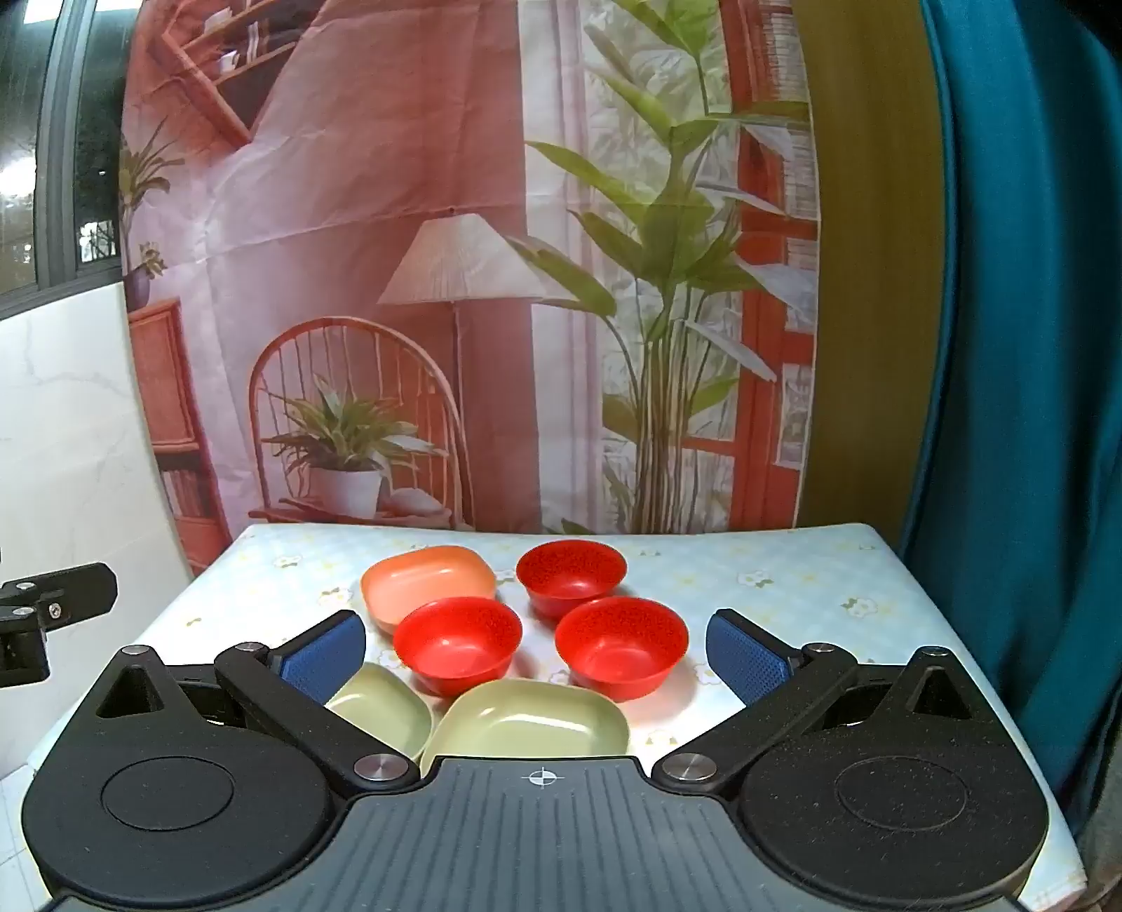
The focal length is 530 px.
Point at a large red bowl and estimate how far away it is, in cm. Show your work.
Position in the image: (621, 644)
Edges: (563, 618), (672, 667)
Size in pixels = √((672 - 563)² + (667 - 618)²) = 120 px
Real size ≈ 11.0 cm
Distance from the camera = focal length × real size / size in pixels = 530 × 11.0 / 120 = 48.6 cm
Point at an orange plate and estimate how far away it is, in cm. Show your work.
Position in the image: (399, 584)
Edges: (365, 604), (484, 562)
Size in pixels = √((484 - 365)² + (604 - 562)²) = 126 px
Real size ≈ 14.7 cm
Distance from the camera = focal length × real size / size in pixels = 530 × 14.7 / 126 = 61.8 cm
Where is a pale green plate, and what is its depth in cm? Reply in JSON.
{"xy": [512, 717], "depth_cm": 41.5}
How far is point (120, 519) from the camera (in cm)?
95.7
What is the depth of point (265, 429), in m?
0.839
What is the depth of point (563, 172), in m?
0.594
